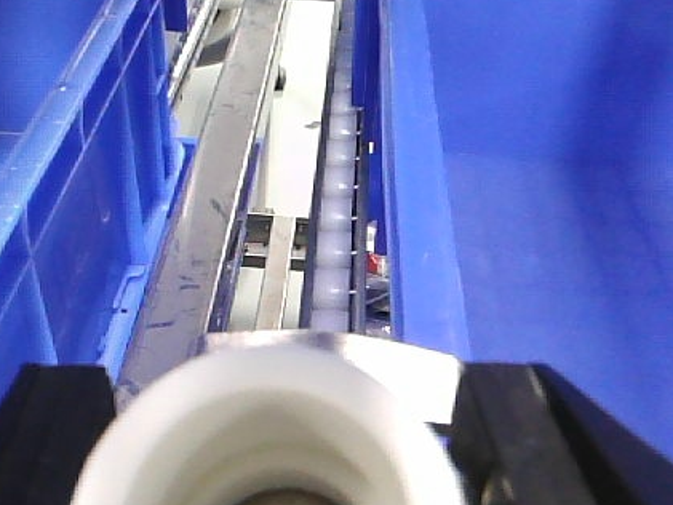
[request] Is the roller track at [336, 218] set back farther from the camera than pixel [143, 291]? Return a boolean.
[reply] True
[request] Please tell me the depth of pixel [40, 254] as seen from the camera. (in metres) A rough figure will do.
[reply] 0.28 m.
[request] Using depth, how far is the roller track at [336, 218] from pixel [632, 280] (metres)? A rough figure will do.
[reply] 0.18 m.
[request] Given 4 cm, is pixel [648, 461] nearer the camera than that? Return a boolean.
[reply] False
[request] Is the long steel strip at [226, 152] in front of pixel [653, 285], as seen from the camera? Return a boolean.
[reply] False
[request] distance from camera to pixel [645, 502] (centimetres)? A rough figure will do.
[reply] 8 cm.
